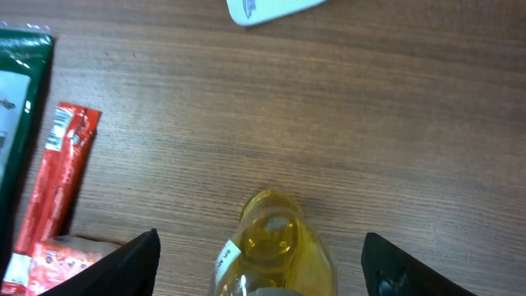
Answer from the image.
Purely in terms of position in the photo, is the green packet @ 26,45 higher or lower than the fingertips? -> higher
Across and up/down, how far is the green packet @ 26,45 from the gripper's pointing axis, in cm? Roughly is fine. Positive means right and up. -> [-20, 6]
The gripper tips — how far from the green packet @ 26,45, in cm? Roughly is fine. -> 26
